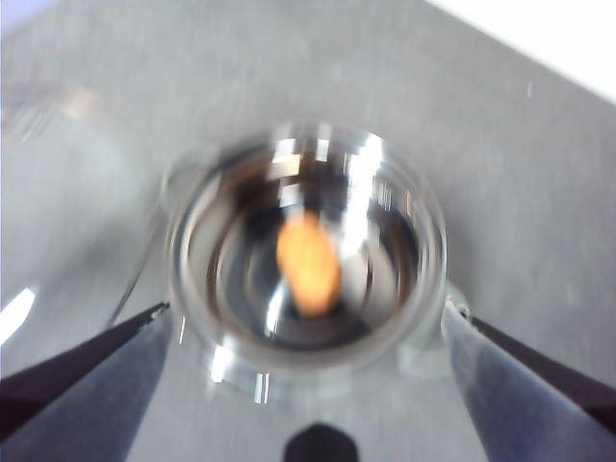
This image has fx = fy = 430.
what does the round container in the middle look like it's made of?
shiny metal
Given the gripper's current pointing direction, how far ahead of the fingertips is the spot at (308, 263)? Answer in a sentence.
The axial distance from the jaws to the spot at (308, 263) is 28 centimeters.
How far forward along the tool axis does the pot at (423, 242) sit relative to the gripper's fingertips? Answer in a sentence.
The fingertips would come level with the pot at (423, 242) after a forward move of 23 centimeters.
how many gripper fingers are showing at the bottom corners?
two
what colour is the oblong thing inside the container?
orange
